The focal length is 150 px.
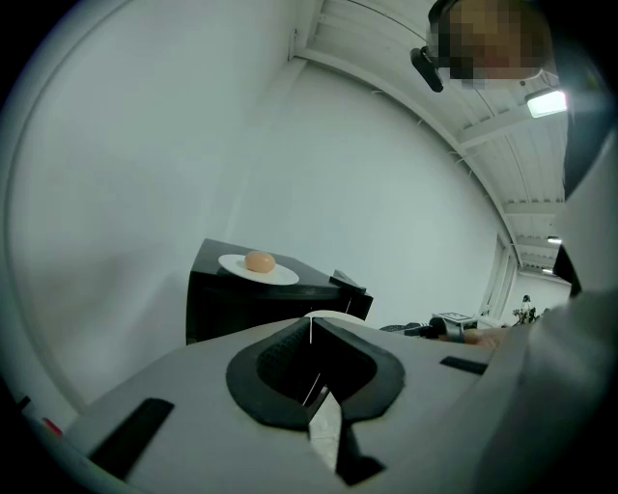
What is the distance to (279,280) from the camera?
25.0cm

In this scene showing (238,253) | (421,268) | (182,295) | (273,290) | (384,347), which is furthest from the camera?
(421,268)

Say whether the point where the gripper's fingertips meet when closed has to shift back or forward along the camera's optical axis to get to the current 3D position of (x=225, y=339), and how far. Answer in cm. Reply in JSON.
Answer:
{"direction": "back", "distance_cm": 4.1}

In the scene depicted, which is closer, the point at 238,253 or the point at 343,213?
the point at 238,253

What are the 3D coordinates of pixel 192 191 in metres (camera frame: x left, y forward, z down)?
(0.716, 0.723, -0.334)

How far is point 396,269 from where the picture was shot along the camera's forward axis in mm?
1133

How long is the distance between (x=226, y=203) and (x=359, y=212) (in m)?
0.909

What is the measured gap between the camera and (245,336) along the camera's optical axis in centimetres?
7.6

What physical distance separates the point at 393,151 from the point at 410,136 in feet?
1.233

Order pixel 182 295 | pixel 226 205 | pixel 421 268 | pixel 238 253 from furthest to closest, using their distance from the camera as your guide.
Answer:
pixel 421 268
pixel 226 205
pixel 182 295
pixel 238 253

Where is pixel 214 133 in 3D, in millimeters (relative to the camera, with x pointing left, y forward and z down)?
(618, 711, -735)

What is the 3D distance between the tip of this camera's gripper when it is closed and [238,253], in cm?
35.4

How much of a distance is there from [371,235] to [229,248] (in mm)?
966

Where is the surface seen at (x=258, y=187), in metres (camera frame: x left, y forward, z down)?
(0.331, 0.876, -0.377)

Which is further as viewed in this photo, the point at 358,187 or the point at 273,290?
the point at 358,187

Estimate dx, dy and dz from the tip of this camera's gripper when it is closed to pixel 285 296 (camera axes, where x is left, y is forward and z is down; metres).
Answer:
(0.055, 0.161, 0.045)

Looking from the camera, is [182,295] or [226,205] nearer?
[182,295]

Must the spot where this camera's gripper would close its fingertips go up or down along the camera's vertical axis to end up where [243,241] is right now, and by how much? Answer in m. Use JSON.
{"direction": "up", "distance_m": 0.080}

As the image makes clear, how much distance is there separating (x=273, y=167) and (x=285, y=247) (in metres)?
0.541

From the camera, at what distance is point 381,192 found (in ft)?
3.426

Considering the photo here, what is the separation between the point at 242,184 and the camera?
85.4 centimetres

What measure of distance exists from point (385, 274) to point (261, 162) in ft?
4.140

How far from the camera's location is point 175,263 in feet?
2.305

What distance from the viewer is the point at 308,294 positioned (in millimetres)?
306

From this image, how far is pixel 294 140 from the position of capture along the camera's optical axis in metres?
0.892

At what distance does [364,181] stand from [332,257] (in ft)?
2.026

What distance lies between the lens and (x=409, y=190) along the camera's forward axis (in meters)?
1.094
